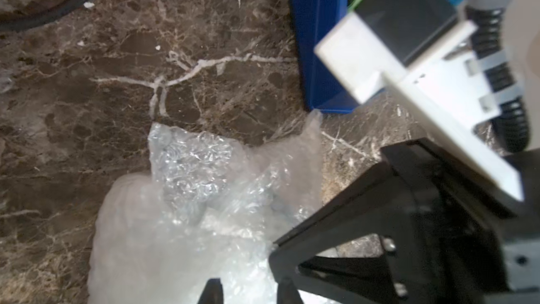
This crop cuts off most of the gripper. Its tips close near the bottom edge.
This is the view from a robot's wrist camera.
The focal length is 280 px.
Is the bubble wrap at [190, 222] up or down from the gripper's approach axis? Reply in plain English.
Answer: Move down.
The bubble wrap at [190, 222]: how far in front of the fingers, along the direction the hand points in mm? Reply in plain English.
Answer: Still 53 mm.
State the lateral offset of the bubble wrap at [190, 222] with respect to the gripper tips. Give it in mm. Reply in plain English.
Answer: 32 mm left, roughly.
